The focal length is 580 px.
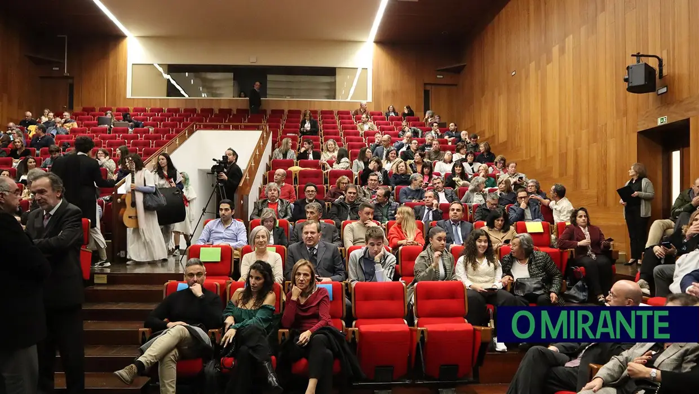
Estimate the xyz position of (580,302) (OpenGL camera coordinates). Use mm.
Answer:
(1756, -798, -4387)

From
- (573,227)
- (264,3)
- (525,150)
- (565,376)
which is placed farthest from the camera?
(264,3)

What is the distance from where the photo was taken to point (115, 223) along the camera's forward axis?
5.38 meters

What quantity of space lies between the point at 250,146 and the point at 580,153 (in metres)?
5.29

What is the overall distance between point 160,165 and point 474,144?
571 centimetres

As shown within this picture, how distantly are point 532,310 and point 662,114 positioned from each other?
230 inches

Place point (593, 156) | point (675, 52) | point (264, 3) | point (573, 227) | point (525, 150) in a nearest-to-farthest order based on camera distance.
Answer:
1. point (573, 227)
2. point (675, 52)
3. point (593, 156)
4. point (525, 150)
5. point (264, 3)

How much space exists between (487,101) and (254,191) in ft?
21.2

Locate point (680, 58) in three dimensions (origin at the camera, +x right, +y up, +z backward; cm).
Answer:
(331, 138, -577)

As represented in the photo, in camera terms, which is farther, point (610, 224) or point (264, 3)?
point (264, 3)

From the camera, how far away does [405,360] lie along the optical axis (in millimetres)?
3475

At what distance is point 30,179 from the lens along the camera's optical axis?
2.92m

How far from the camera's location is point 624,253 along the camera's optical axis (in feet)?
20.9

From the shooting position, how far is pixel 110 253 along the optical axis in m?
5.39

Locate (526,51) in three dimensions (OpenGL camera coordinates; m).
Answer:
(3.00, 2.46, -9.77)

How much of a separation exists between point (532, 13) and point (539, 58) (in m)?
0.88

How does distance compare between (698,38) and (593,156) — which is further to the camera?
(593,156)

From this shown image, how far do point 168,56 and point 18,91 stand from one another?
3292 mm

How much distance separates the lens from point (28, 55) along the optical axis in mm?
12875

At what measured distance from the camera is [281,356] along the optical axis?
3.34 metres

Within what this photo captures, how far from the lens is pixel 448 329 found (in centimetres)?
348

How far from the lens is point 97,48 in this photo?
13633 millimetres

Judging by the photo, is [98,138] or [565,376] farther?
[98,138]
